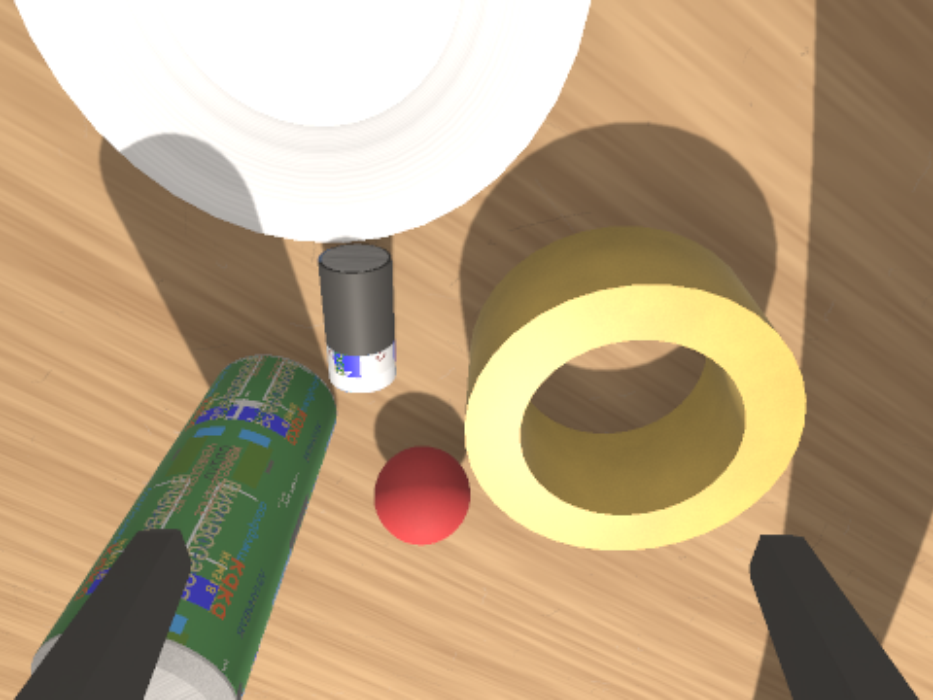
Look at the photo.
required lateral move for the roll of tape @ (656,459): Right
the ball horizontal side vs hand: Left
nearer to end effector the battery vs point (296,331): The battery
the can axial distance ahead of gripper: 0.052 m
